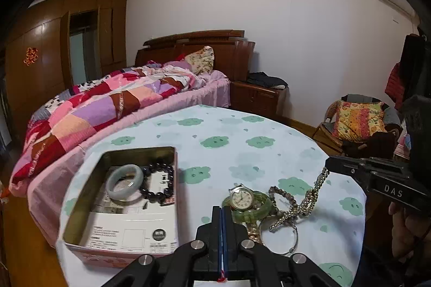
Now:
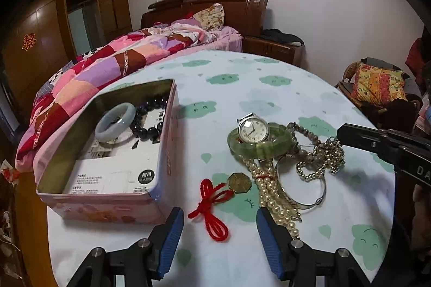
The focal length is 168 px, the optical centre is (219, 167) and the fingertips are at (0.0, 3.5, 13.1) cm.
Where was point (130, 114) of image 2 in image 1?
[139, 178]
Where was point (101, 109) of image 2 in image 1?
[108, 165]
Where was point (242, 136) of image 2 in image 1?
[232, 203]
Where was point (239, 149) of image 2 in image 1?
[231, 215]
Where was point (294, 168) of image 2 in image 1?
[273, 225]
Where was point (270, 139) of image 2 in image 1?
[255, 205]
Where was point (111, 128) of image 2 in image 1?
[123, 189]
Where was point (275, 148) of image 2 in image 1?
[258, 215]
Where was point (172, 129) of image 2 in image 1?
[178, 198]
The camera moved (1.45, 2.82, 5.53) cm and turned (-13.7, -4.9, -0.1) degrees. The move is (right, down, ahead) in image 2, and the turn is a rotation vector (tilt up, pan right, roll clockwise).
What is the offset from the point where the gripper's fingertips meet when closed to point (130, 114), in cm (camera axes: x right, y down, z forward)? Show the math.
Match in image 1: (139, 178)
Lens distortion: too large to triangulate
Depth by eye ≈ 19.2 cm
Right of the camera ≈ -11.8 cm
Down from the camera ≈ -7.0 cm
From the fingertips = (right, down, depth) − fingertips = (-11.8, -7.0, 19.2) − (0.0, 3.5, 13.1) = (-11.8, -10.5, 6.1) cm
Would the fingertips close on that exact spot? no
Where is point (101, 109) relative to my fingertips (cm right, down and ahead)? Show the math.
Match in image 1: (108, 165)
Lens distortion: too large to triangulate
Depth by eye ≈ 22.6 cm
Right of the camera ≈ -20.6 cm
Down from the camera ≈ -10.1 cm
From the fingertips = (right, down, depth) − fingertips = (-20.6, -10.1, 22.6) − (0.0, 3.5, 13.1) = (-20.6, -13.6, 9.5) cm
Would the fingertips close on that exact spot? no
